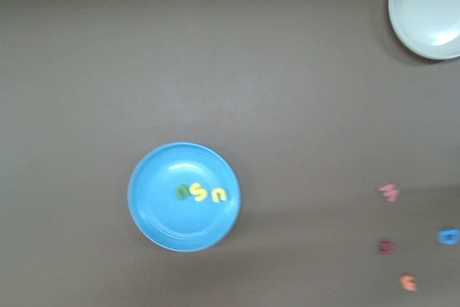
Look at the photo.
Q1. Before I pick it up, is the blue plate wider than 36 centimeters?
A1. No.

